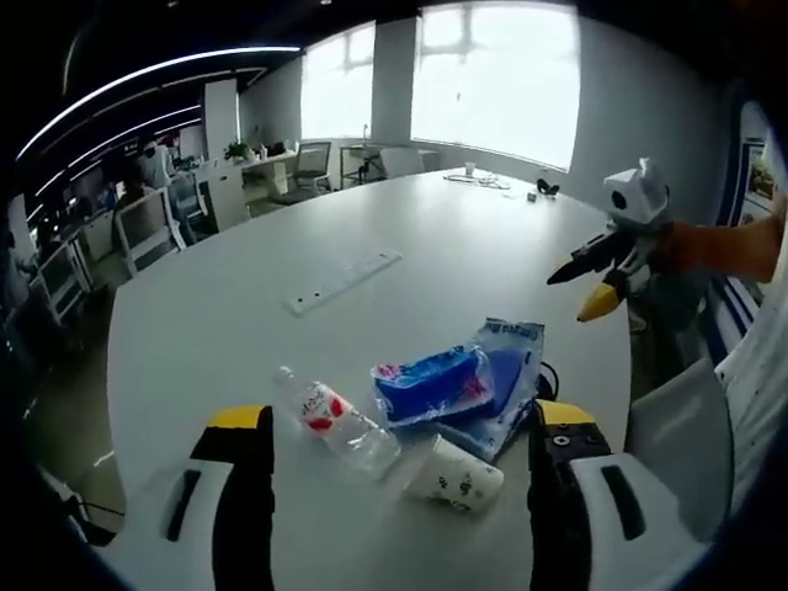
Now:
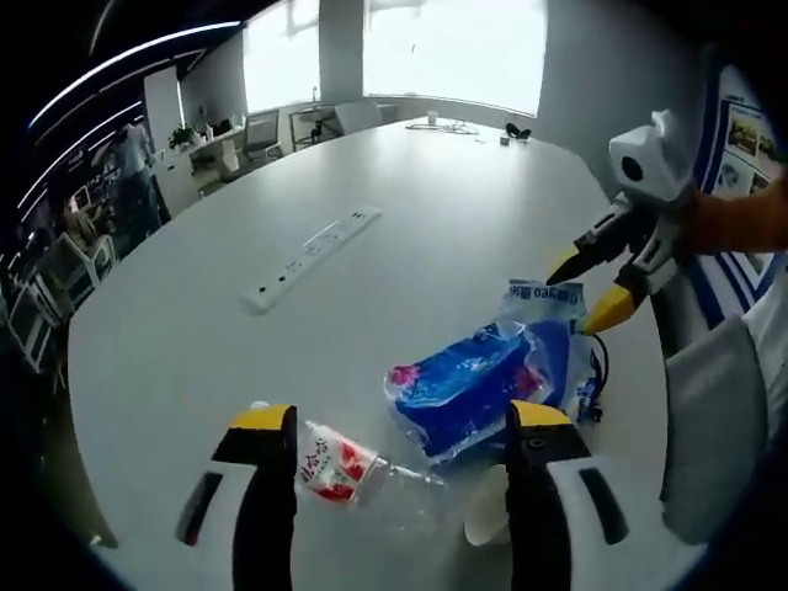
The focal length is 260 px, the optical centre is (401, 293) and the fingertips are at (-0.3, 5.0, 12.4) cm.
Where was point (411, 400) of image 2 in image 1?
[387, 380]
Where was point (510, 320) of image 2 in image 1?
[477, 346]
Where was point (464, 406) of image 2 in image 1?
[422, 393]
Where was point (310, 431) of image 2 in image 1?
[315, 386]
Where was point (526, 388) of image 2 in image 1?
[474, 392]
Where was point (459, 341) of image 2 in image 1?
[436, 355]
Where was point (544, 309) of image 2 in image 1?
[507, 341]
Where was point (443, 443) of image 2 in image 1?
[403, 414]
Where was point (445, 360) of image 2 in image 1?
[422, 365]
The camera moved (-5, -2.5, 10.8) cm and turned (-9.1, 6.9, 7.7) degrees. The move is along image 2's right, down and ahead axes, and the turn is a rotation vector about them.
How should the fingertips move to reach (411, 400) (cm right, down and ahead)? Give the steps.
Same point in image 1: (387, 380)
Lens distortion: small
With the camera's turn undone = (387, 380) rotated by (9.1, -6.9, -7.7) degrees = (365, 340)
Parallax in y = 340 − 400 = -60 px
Pixels from centre = 340 − 293 = 47 px
Depth = (focal length × move down − pixels from centre × move ahead) / parallax = (260 × (-2.5) − 47 × 10.8) / (-60) = (-650 − 507.6) / (-60) = -1157.6 / (-60) = 19.3 cm
Right of the camera ≈ 0.8 cm
Down from the camera ≈ 8.4 cm
Offset = (right, down, depth) − fingertips = (0.8, 8.4, 19.3) − (-0.3, 5.0, 12.4) = (1.1, 3.4, 6.9) cm
Between the fingers? no
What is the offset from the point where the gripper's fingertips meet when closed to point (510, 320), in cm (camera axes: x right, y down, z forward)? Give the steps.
Same point in image 1: (477, 346)
Lens distortion: small
With the camera's turn undone = (477, 346) rotated by (9.1, -6.9, -7.7) degrees = (446, 295)
Parallax in x = 446 − 510 = -64 px
Pixels from centre = 446 − 401 = 45 px
Depth = (focal length × move right − pixels from centre × move ahead) / parallax = (260 × (-5) − 45 × 10.8) / (-64) = (-1300 − 486) / (-64) = -1786 / (-64) = 27.9 cm
Right of the camera ≈ 12.6 cm
Down from the camera ≈ 3.1 cm
Offset = (right, down, depth) − fingertips = (12.6, 3.1, 27.9) − (-0.3, 5.0, 12.4) = (12.9, -1.9, 15.5) cm
Between the fingers? no
